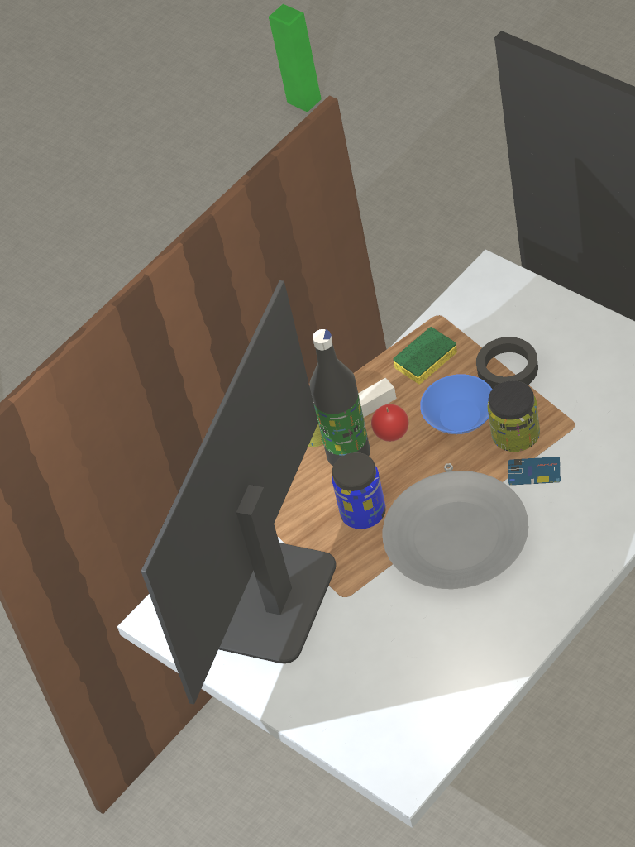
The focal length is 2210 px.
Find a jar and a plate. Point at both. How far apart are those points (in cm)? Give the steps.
Jar: pixel (513, 416), depth ≈ 365.7 cm
Plate: pixel (455, 529), depth ≈ 364.2 cm
Gap in the image plane ≈ 21.1 cm
Depth gap = 365.7 - 364.2 = 1.5 cm
Distance = √(gap in the image plane² + depth gap²) = √(21.1² + 1.5²) = 21.2 cm
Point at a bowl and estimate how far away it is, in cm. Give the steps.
Pixel: (456, 404)
Edge pixels: (421, 400), (487, 407)
Size in the image = √((487 - 421)² + (407 - 400)²) = 66 px
True size ≈ 11.3 cm
Depth = focal length · true size / size in the image = 2210 · 11.3 / 66 = 378.4 cm
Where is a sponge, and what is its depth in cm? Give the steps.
Pixel: (425, 355)
Edge pixels: (404, 373), (446, 336)
Size in the image = √((446 - 404)² + (373 - 336)²) = 56 px
True size ≈ 10.2 cm
Depth = focal length · true size / size in the image = 2210 · 10.2 / 56 = 402.5 cm
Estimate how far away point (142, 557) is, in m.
4.21
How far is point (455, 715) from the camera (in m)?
3.42
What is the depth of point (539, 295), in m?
3.95
